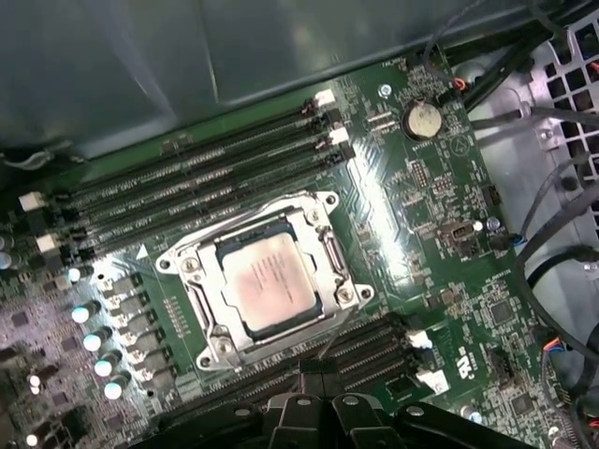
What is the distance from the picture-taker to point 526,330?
22.4 centimetres

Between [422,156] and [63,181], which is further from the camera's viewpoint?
[422,156]

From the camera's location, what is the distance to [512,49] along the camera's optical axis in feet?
0.755

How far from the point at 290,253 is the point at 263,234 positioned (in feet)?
0.056

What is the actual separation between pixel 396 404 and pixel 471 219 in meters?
0.113

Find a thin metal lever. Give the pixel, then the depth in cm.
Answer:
(339,328), 20.5 cm

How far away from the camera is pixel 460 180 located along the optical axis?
21.7cm

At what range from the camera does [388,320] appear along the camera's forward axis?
0.205 metres

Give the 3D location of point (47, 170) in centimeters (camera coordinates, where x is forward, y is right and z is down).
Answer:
(18.0, -12.2, -2.8)

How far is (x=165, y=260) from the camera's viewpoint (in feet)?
0.635

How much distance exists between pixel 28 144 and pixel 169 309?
98 millimetres

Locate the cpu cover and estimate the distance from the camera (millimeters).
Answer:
(328, 254), 200 millimeters

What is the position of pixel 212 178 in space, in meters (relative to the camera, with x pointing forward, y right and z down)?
(0.195, -0.044, -0.026)

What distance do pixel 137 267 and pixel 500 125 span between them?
0.236 metres

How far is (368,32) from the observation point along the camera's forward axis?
0.552ft

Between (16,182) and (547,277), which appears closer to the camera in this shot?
(16,182)

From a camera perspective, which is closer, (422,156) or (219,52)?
(219,52)

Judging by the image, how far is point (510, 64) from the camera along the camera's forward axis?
227 mm

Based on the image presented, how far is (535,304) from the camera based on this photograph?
214 mm
